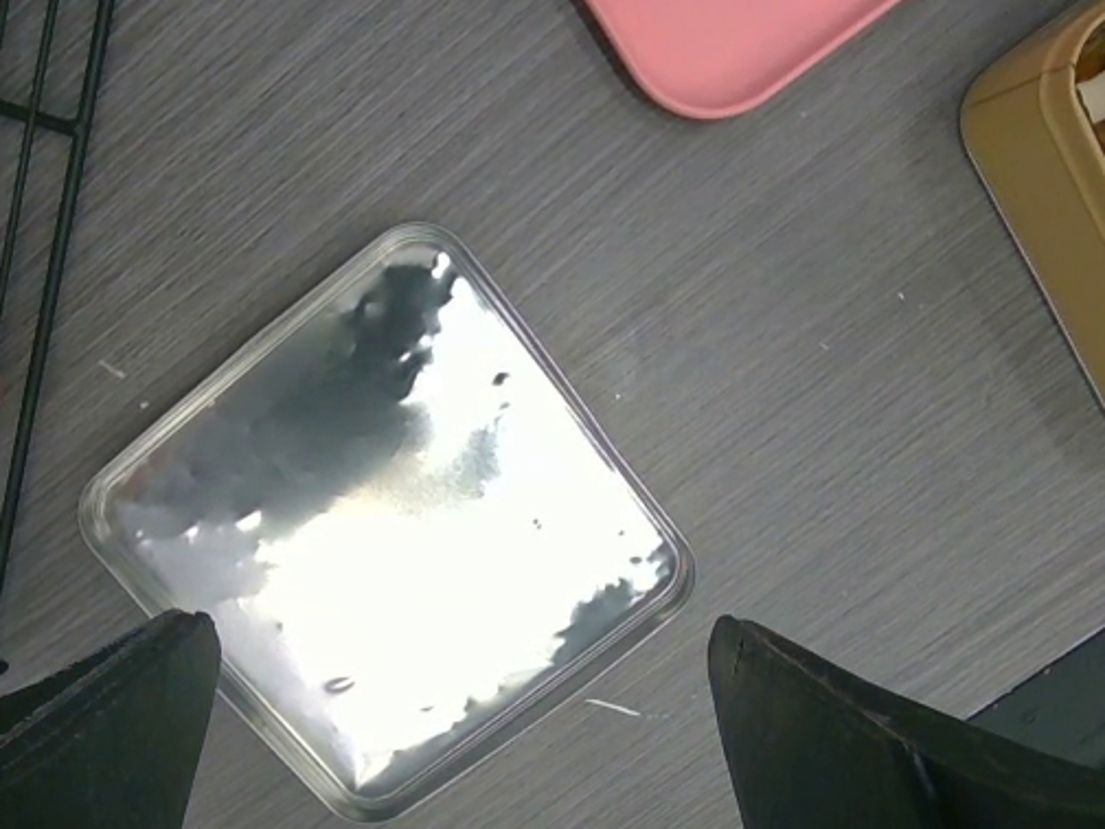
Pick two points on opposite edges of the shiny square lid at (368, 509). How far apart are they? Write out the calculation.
Actual size ≈ 19.1 cm
Opposite edges: (240, 351), (538, 717)
Apparent size = √((538 − 240)² + (717 − 351)²) = 472 px
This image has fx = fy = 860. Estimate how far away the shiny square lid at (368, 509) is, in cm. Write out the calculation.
Distance = focal length × actual size / apparent size = 860 × 19.1 / 472 = 34.8 cm
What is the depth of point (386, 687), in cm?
36.0
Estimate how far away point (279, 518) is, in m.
0.342
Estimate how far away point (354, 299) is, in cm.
32.4
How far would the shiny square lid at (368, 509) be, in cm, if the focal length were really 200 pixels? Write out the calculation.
Distance = focal length × actual size / apparent size = 200 × 19.1 / 472 = 8.1 cm
